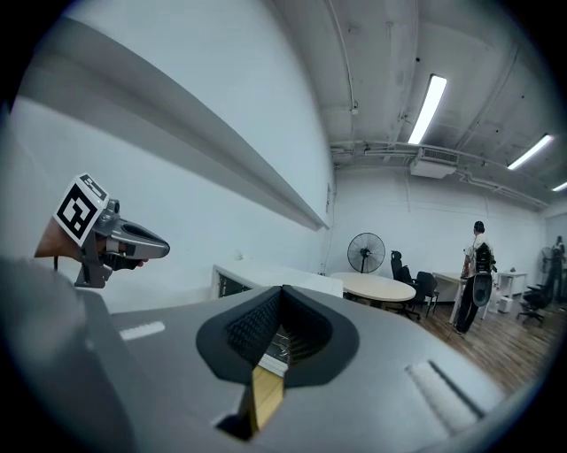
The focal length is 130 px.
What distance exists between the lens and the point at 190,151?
418mm

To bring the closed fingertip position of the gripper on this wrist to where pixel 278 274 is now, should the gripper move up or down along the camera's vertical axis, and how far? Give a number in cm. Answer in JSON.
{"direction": "down", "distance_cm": 13.4}

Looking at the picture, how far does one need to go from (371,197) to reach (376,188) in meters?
0.25

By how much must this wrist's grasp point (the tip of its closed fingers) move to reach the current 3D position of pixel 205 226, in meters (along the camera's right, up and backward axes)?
(-0.334, 0.032, -0.420)

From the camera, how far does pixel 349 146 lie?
227.6 cm

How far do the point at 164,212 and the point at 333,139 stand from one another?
108.74 inches

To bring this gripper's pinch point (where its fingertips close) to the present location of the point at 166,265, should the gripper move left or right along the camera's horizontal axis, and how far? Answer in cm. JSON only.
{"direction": "left", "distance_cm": 42.2}

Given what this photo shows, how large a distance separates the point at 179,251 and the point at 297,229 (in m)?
1.23

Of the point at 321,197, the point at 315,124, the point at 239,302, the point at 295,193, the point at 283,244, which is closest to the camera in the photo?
the point at 239,302

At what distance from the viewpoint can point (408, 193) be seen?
89.81 inches

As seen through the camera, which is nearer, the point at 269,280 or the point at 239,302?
the point at 239,302

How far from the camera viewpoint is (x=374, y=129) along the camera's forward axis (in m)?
1.83

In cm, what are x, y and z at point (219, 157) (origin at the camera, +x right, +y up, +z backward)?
(-29.8, 29.7, -54.2)

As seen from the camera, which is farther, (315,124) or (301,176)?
(315,124)

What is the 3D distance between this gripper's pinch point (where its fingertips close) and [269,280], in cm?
30.6

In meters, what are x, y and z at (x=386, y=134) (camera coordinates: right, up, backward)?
(1.853, 1.603, -1.827)

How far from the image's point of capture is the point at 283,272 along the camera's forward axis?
497 millimetres

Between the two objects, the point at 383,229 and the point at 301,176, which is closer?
the point at 301,176

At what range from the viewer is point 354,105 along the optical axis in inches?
51.63

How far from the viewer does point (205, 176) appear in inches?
19.79

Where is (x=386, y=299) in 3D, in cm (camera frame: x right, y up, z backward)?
(83.6, -63.7, -85.3)

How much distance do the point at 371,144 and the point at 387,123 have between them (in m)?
0.51

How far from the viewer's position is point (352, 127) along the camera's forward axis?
1845 mm

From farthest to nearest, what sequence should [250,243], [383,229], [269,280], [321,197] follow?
[383,229] > [321,197] > [250,243] > [269,280]

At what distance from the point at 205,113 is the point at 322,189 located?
1.70 metres

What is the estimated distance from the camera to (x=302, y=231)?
1.70 metres

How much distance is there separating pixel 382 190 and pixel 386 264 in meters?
1.60
